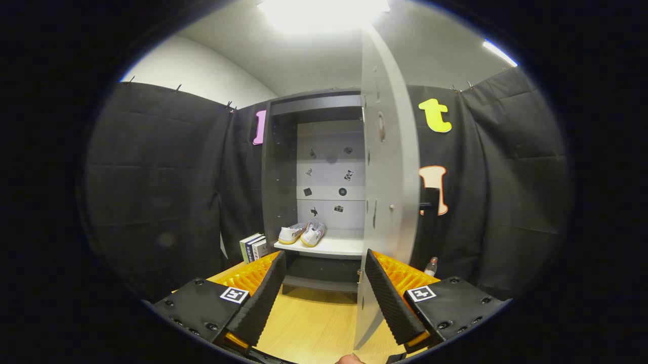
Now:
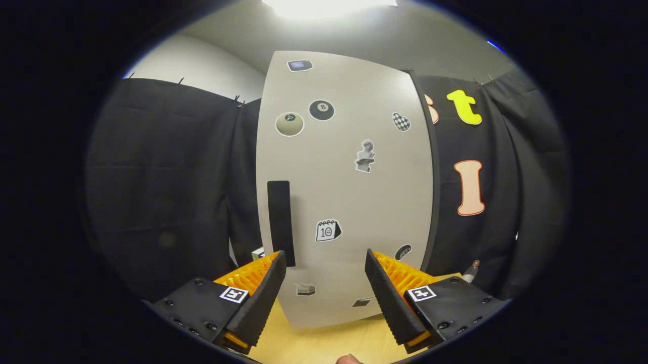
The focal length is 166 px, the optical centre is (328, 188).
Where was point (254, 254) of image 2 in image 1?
[241, 242]
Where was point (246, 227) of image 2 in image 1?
[236, 222]
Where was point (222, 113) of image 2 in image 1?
[216, 118]
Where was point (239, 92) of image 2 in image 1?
[233, 98]
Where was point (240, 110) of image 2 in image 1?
[232, 115]
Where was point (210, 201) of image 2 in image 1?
[205, 199]
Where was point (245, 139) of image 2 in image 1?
[236, 143]
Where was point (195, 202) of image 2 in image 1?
[191, 200]
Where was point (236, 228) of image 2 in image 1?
[226, 223]
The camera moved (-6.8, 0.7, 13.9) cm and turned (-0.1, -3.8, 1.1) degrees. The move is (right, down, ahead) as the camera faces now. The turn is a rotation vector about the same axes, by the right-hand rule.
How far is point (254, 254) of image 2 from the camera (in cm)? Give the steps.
Same point in image 1: (241, 242)
Lens distortion: too large to triangulate
Depth by eye ≈ 55.6 cm
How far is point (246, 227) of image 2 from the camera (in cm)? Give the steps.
Same point in image 1: (236, 222)
Lens distortion: too large to triangulate
Depth by eye ≈ 94.2 cm
